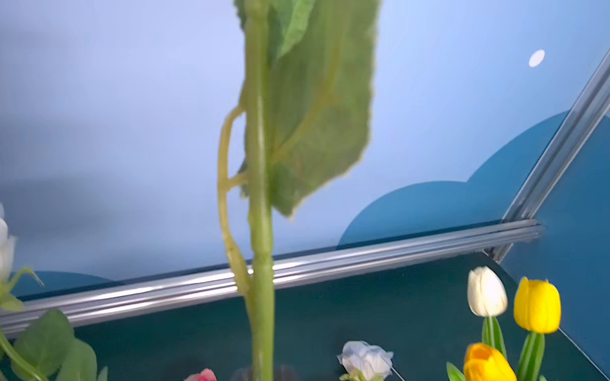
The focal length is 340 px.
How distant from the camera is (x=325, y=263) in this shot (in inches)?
24.13

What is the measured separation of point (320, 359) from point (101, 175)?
0.406 m

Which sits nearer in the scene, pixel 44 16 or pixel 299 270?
pixel 44 16

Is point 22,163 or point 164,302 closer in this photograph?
point 22,163

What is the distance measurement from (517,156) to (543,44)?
0.208m

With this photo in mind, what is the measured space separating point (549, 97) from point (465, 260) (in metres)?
0.328

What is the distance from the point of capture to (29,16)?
275 mm

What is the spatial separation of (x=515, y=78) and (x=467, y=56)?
10.8cm

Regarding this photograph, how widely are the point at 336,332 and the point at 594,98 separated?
55.7cm

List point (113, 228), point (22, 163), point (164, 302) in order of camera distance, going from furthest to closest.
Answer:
point (164, 302), point (113, 228), point (22, 163)

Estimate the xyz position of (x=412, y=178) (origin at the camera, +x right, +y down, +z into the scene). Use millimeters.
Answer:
(179, -20, 600)

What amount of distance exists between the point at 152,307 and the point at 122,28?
37.5 centimetres

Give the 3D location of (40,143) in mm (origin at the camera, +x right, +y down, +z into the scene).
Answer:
(-295, -49, 351)

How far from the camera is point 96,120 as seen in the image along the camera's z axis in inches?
14.03

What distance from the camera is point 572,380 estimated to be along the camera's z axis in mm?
608

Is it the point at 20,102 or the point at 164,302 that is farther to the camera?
the point at 164,302

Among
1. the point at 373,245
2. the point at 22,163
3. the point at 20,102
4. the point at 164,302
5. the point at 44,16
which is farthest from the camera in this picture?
the point at 373,245

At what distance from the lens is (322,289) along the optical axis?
63.6 cm

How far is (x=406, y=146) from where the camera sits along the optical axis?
21.53 inches

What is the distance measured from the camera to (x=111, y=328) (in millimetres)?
508

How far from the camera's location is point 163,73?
1.151 ft

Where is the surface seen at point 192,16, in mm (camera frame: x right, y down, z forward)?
(-114, -163, 326)

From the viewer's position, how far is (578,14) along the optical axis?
1.647ft
